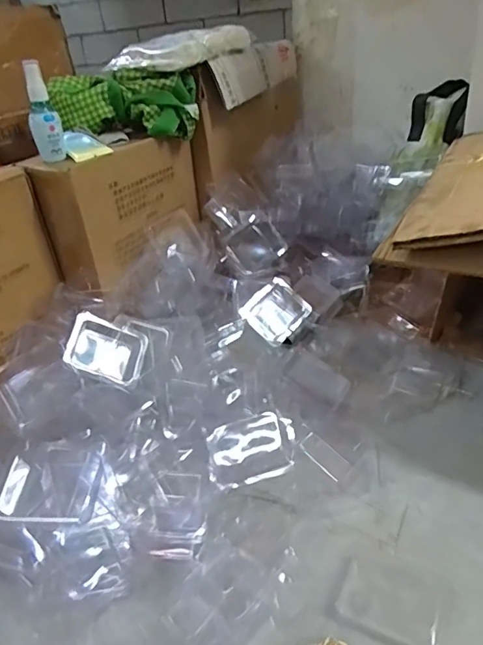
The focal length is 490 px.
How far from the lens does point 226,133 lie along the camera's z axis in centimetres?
88.2

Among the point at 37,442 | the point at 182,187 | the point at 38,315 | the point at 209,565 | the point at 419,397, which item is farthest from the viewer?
the point at 182,187

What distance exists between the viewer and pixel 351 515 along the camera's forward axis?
0.46m

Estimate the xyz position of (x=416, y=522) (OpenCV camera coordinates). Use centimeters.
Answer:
(16.2, 18.4, 44.9)

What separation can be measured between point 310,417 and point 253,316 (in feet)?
0.66

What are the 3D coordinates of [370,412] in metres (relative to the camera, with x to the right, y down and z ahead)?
(0.153, 0.106, 0.575)

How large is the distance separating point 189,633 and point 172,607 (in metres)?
0.03

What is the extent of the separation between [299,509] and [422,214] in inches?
13.42

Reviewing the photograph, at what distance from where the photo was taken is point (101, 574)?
417 mm

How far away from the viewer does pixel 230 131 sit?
0.89 m

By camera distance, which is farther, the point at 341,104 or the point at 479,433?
the point at 341,104

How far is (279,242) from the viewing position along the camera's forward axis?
808 mm

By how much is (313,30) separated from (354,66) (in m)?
0.12

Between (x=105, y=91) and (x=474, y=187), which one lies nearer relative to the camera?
(x=474, y=187)

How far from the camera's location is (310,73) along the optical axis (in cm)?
102.4

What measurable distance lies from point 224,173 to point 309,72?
0.33 metres

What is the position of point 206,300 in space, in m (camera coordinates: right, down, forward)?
(-0.052, -0.033, 0.718)

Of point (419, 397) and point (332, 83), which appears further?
point (332, 83)

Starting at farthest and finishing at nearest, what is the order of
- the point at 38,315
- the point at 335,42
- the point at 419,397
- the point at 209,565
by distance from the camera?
the point at 335,42, the point at 38,315, the point at 419,397, the point at 209,565

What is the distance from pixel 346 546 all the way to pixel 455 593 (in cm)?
9.2

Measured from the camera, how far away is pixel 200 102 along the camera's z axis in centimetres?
79.5

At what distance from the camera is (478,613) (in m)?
0.38

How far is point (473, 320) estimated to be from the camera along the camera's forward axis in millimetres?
705
